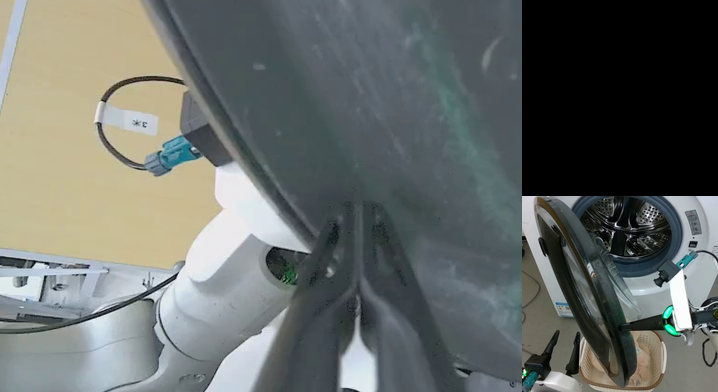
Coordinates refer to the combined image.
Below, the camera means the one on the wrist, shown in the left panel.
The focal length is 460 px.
What distance separates the spot at pixel (73, 88) from the camera in millimeters? Answer: Approximately 1090 millimeters
Depth reading at the spot at pixel (18, 74) in millimeters? Answer: Approximately 1095 millimeters
Could you estimate how far the spot at pixel (64, 49) is from the camera in millimeters? Answer: Approximately 1102 millimeters
